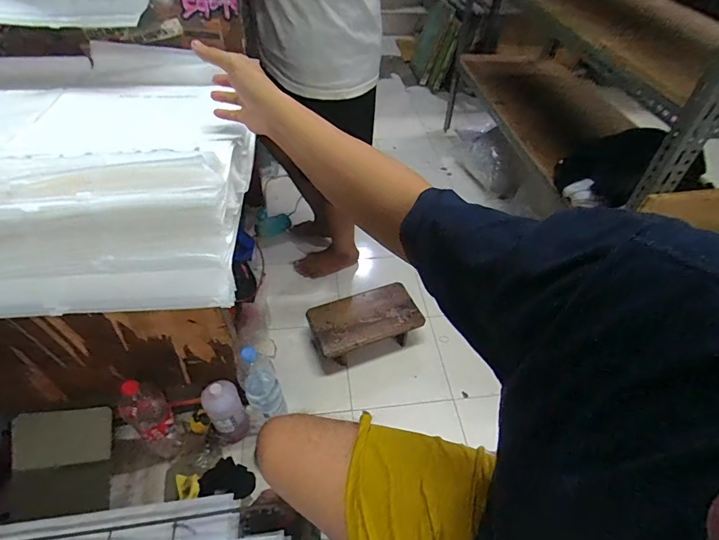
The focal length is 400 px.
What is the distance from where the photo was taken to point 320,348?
3.802ft

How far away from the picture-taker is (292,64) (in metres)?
0.833

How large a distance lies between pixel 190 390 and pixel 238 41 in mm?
781

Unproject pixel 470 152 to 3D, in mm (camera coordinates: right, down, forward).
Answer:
(481, -509, 1732)

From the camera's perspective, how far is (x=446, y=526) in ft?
1.511

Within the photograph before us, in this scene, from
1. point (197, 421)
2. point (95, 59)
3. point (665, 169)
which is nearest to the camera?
point (95, 59)

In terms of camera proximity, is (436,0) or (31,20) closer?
(31,20)

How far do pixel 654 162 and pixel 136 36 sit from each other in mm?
1061

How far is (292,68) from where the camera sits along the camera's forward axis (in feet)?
2.760

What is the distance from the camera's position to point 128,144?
64.9cm

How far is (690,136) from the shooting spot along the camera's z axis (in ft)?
2.590

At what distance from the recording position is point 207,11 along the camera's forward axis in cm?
71.1

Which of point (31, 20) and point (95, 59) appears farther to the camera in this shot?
point (95, 59)

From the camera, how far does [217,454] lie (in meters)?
1.011

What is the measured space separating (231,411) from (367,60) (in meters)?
0.852

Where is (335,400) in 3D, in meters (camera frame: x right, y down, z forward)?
(-0.067, 0.366, 1.122)

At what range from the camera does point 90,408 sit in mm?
936

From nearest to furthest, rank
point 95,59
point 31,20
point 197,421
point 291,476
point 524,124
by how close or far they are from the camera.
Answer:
point 291,476, point 31,20, point 95,59, point 197,421, point 524,124

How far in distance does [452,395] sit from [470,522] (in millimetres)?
708

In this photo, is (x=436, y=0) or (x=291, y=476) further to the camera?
(x=436, y=0)

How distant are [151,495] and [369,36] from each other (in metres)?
1.163

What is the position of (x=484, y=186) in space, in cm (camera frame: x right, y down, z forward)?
(56.2, -37.4, 179.5)

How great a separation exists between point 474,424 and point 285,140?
0.946 metres
